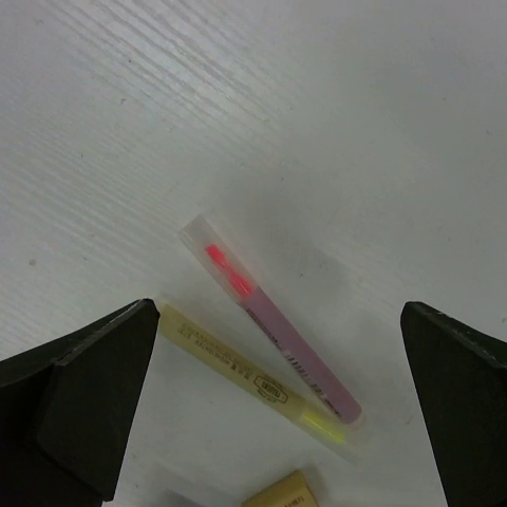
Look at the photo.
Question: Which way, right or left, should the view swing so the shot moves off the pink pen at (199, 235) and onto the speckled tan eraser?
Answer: Right

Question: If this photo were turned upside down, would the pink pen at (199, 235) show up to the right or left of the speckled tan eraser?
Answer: Right

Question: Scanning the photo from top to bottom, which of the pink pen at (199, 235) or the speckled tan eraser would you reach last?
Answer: The speckled tan eraser

